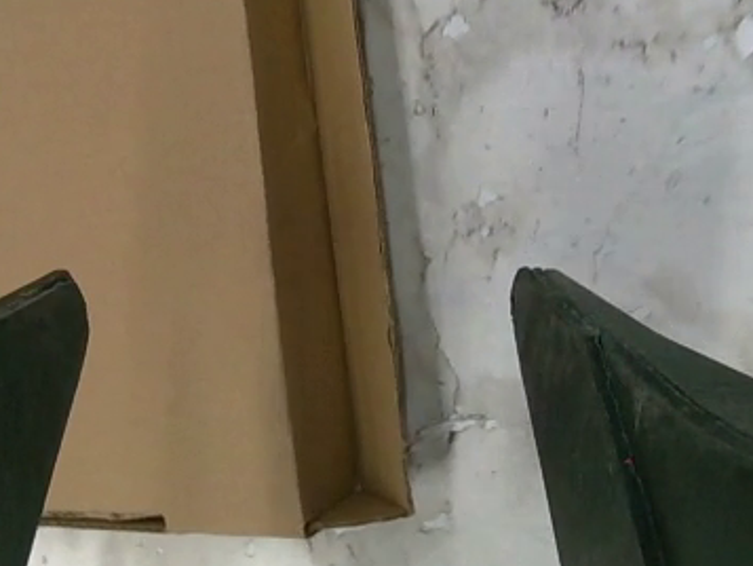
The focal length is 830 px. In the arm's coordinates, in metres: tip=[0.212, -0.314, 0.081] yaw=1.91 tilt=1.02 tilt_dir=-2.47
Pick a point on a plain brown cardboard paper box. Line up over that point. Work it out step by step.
Plain brown cardboard paper box: at (131, 91)
Where the gripper would land: (437, 274)
Gap right in the image ≈ -0.070 m
Gap up in the image ≈ 0.047 m
Image right, in the arm's axes = (cos(yaw), sin(yaw)) = (cos(1.91), sin(1.91)) = (-0.333, 0.943)
Image up, in the arm's axes = (-sin(yaw), cos(yaw)) = (-0.943, -0.333)
Move = gap right × image right + gap up × image up = -0.070 × (-0.333, 0.943) + 0.047 × (-0.943, -0.333) = (-0.021, -0.082) m
New position = tip + move = (0.212, -0.314) + (-0.021, -0.082) = (0.191, -0.396) m
Distance to move = √((-0.021)² + (-0.082)²) = 0.085 m
Lined up to begin with (within 0.02 m)? 0.085 ≥ 0.02, so no
